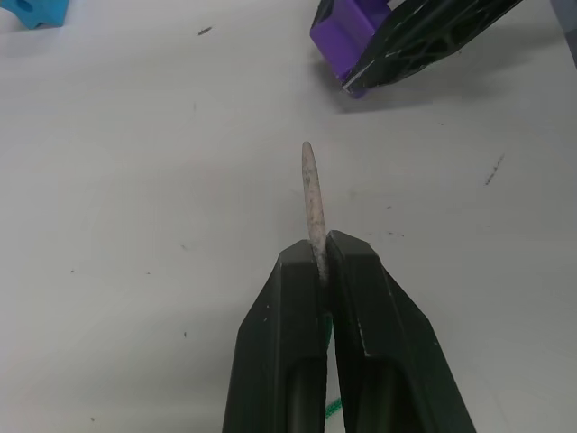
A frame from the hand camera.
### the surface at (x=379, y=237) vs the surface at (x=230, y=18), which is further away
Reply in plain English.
Ranking the surface at (x=379, y=237) and the surface at (x=230, y=18) by depth, the farther comes out as the surface at (x=230, y=18).

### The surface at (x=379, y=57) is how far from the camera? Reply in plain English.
Along the camera's viewing axis, the surface at (x=379, y=57) is 12.6 centimeters out.

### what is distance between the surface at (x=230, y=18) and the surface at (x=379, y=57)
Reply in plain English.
The surface at (x=379, y=57) lies at a distance from the surface at (x=230, y=18) of about 9.4 centimeters.

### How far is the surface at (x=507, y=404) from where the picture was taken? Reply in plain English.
The depth of the surface at (x=507, y=404) is 11.0 centimeters.

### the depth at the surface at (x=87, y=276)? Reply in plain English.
The camera is separated from the surface at (x=87, y=276) by 14.5 centimeters.

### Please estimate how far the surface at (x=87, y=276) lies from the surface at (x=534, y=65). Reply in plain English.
Measured point to point, the surface at (x=87, y=276) and the surface at (x=534, y=65) are 20.7 centimeters apart.

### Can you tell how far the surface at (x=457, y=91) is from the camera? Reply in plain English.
The scene depth at the surface at (x=457, y=91) is 14.9 centimeters.

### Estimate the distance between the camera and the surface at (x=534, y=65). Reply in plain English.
The scene depth at the surface at (x=534, y=65) is 14.9 centimeters.

